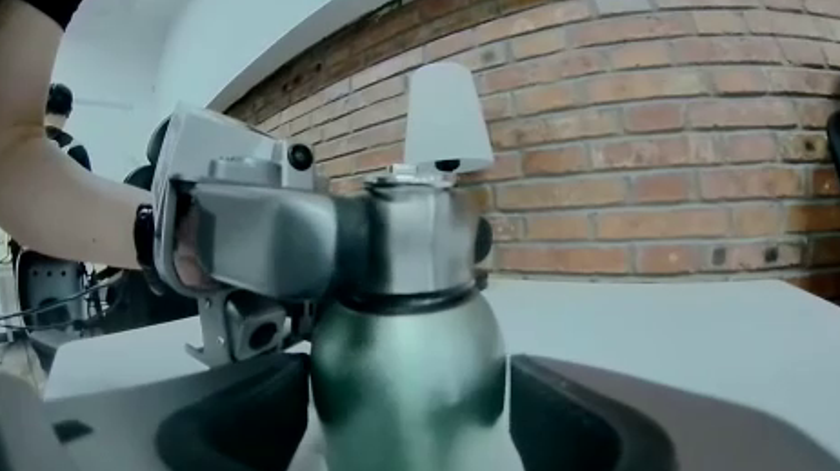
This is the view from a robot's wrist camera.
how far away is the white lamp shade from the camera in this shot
41.5 centimetres
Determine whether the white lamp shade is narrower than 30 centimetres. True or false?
true
